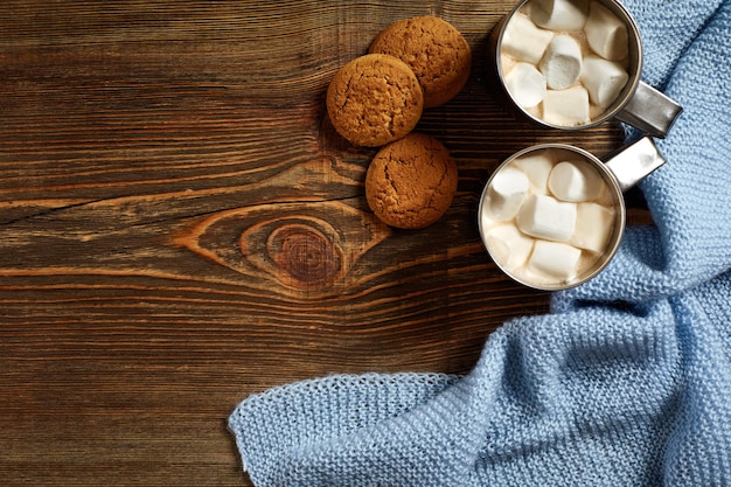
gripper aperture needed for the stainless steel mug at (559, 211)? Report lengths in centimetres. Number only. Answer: 8.2
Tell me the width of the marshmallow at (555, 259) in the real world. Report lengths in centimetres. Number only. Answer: 2.8
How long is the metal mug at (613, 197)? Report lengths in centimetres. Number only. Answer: 11.3
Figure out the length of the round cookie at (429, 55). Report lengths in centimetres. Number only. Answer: 5.6
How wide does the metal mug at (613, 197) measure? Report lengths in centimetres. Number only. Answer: 7.9
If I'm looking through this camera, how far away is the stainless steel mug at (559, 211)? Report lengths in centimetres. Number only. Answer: 62.3
